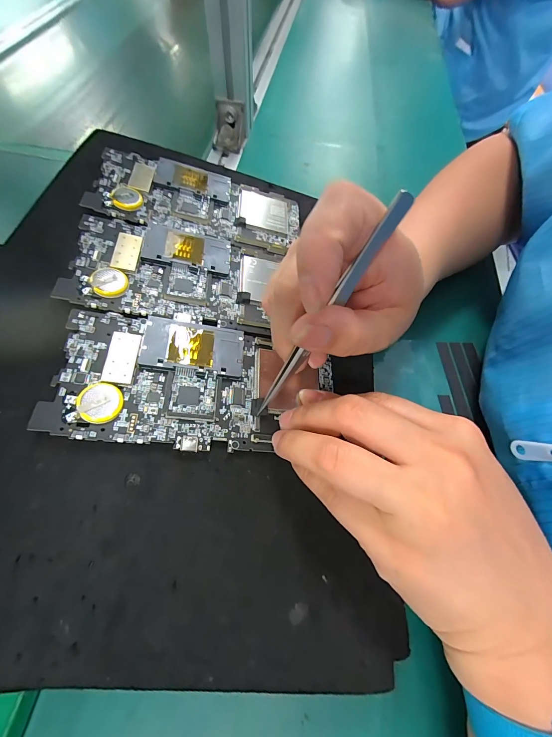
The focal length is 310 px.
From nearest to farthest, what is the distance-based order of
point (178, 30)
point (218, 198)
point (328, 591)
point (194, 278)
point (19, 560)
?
point (19, 560)
point (328, 591)
point (194, 278)
point (218, 198)
point (178, 30)

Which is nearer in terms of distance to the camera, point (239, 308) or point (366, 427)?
point (366, 427)

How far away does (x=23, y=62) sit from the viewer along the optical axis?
73.4 centimetres

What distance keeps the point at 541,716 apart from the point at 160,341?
0.708 feet

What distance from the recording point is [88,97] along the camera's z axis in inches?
32.59

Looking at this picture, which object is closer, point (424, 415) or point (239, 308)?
point (424, 415)

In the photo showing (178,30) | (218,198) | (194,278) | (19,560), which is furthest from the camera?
(178,30)

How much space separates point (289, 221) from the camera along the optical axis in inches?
10.43

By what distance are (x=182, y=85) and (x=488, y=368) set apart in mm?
1080

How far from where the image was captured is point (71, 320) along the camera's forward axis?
168 mm

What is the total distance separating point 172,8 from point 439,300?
0.971 meters

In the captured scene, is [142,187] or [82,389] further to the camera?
[142,187]

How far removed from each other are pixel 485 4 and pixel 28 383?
3.648 ft

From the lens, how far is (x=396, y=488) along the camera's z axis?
11.9 centimetres

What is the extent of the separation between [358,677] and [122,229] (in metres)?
0.279

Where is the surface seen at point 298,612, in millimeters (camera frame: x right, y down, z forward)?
(10, 112, 143)

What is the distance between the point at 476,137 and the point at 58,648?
1.273 m

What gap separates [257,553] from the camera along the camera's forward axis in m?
0.148

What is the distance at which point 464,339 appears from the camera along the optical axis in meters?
0.276

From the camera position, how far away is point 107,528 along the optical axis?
138 millimetres

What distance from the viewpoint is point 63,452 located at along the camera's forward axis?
14.8cm

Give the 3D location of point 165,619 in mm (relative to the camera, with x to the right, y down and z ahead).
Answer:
(-46, 104, 128)

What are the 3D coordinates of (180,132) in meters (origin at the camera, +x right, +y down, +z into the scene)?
(-0.296, -0.729, 0.961)
